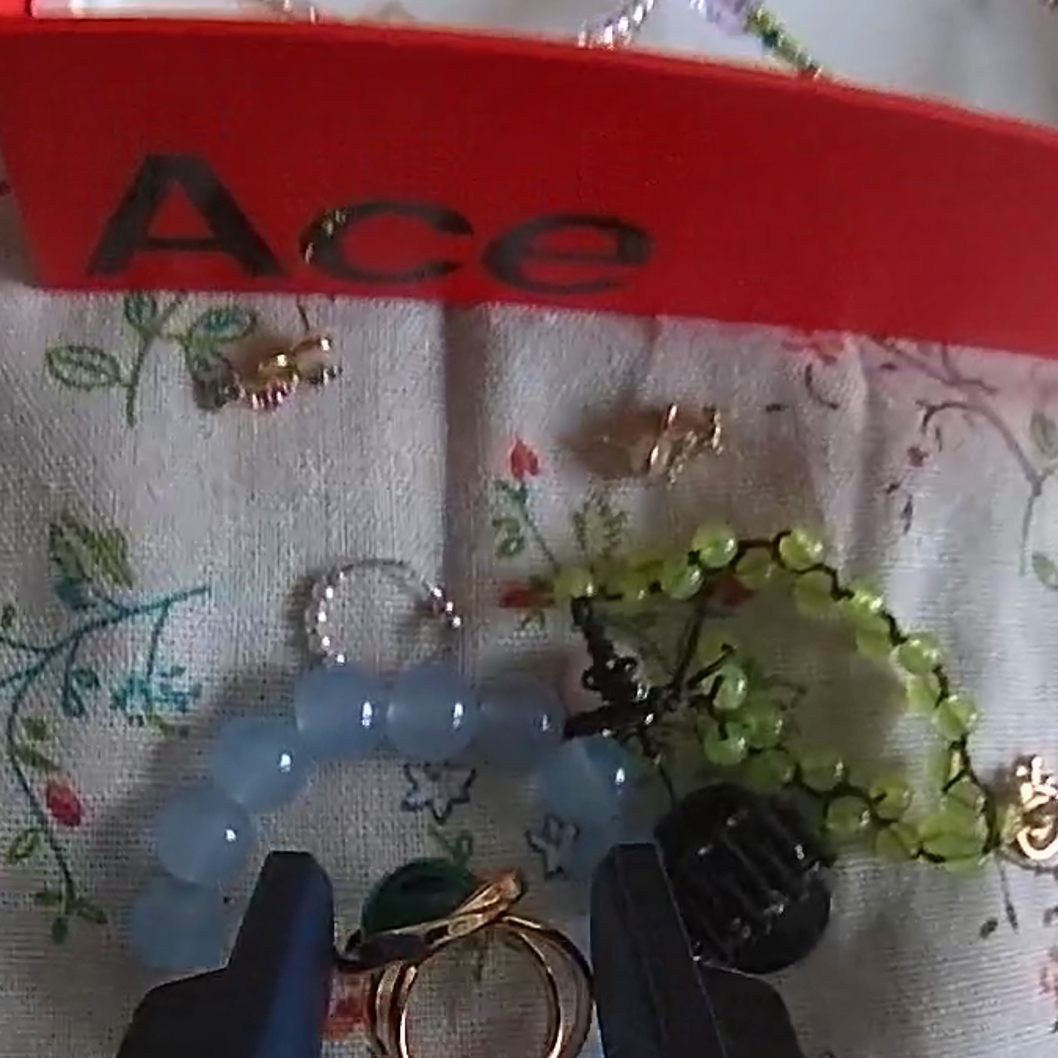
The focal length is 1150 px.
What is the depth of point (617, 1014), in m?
0.10
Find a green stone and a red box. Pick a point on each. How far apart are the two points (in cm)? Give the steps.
Green stone: pixel (413, 895), depth ≈ 13.5 cm
Red box: pixel (178, 151), depth ≈ 11.8 cm
Difference in the image plane ≈ 8.9 cm
Depth difference = 13.5 - 11.8 = 1.7 cm
Total distance = sqrt(difference in the image plane^2 + depth difference^2) = sqrt(8.9^2 + 1.7^2) = 9.1 cm
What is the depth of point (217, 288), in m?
0.15
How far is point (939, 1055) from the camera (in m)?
0.13
